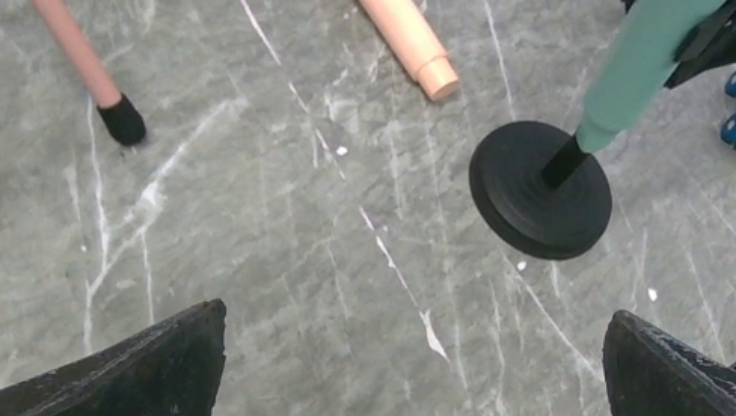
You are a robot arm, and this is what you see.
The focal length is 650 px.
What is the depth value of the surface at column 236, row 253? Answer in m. 0.384
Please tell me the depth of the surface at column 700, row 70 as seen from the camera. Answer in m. 0.335
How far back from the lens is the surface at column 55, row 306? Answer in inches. 13.6
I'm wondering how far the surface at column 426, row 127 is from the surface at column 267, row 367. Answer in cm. 20.6
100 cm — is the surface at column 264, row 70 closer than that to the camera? yes
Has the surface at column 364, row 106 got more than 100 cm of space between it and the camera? no
